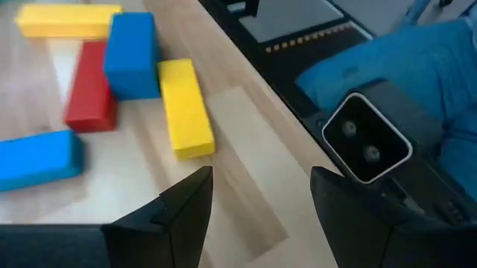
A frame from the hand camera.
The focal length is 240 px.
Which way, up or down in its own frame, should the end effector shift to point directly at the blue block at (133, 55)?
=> Move up.
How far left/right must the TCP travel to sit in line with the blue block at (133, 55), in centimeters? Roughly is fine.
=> About 8 cm left, I think.
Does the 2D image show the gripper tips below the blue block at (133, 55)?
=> Yes.
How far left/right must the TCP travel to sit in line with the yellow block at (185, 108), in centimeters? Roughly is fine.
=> About 5 cm left, I think.
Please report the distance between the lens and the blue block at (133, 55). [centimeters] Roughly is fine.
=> Roughly 16 cm from the viewpoint.
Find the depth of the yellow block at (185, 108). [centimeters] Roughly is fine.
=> Estimated at 15 cm.
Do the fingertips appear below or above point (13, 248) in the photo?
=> In the photo, the fingertips are above point (13, 248).
